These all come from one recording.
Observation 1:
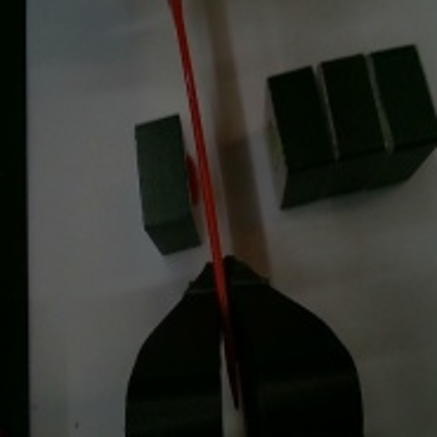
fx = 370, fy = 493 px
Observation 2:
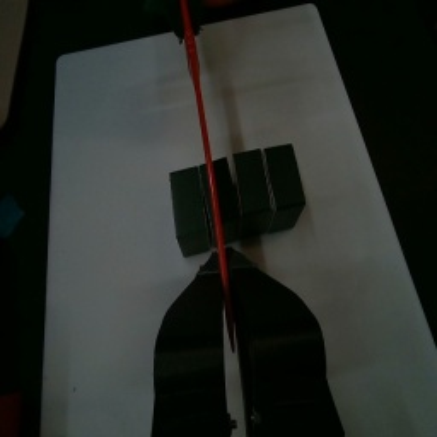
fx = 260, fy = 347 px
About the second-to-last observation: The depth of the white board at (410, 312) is 15.3 cm.
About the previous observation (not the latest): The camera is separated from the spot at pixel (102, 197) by 18.2 cm.
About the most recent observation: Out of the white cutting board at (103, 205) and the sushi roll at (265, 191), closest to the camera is the sushi roll.
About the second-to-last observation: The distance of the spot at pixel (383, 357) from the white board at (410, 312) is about 1.9 cm.
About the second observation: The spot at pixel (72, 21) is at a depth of 28.1 cm.
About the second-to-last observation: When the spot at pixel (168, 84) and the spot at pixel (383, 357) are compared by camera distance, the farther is the spot at pixel (168, 84).
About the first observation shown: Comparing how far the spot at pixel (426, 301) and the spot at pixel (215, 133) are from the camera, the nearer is the spot at pixel (426, 301).
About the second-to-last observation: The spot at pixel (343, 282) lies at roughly 15.9 cm from the camera.
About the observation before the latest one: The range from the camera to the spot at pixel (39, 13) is 22.0 cm.
